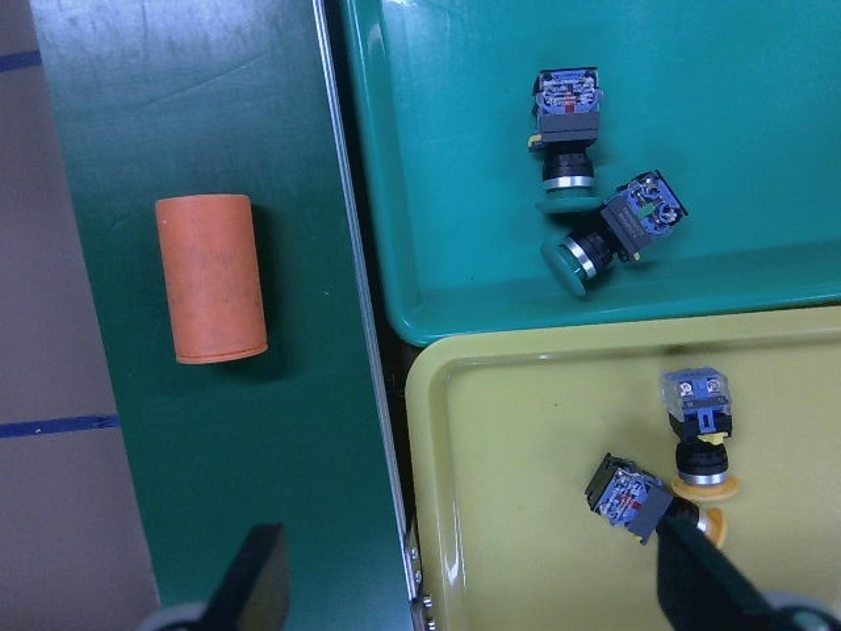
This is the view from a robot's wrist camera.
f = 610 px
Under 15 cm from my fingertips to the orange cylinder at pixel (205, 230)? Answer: nope
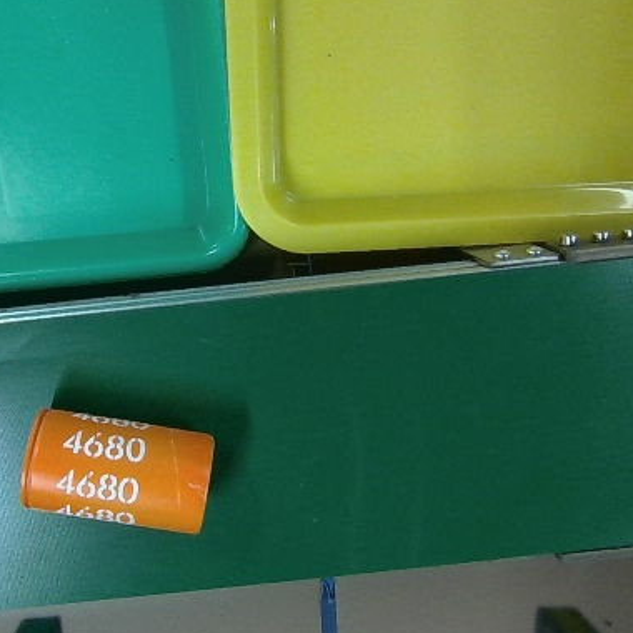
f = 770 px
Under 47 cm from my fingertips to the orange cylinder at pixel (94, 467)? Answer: yep
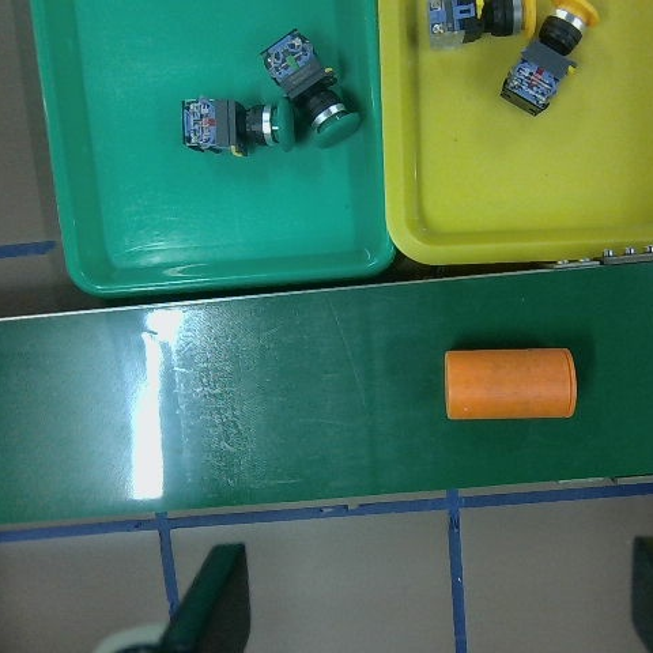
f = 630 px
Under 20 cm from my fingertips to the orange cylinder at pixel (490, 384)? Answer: nope
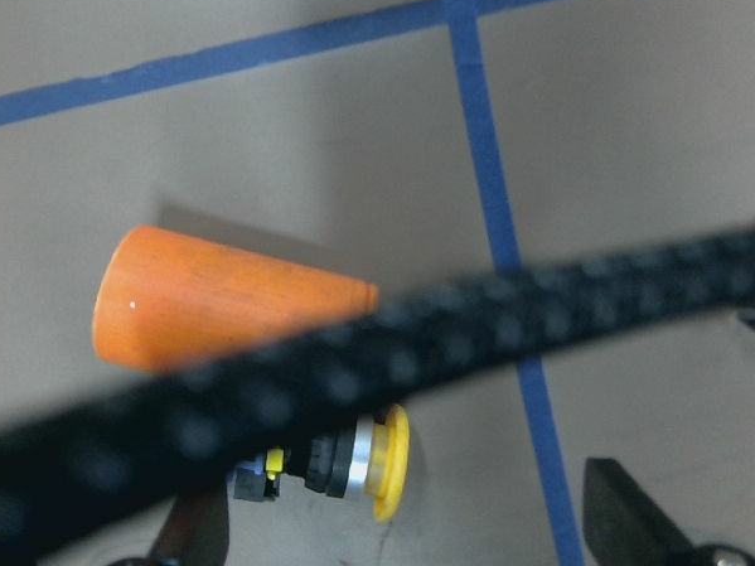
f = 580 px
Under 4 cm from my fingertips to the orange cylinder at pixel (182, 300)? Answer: nope
